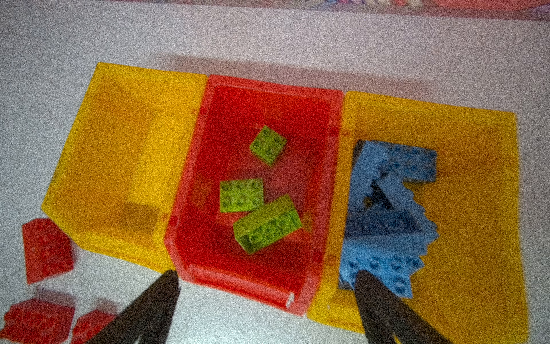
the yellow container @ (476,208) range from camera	15 centimeters
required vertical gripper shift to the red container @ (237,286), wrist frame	8 centimeters down
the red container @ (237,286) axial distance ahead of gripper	5 centimeters
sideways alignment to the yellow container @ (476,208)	17 centimeters to the right
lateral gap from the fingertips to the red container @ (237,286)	2 centimeters to the left
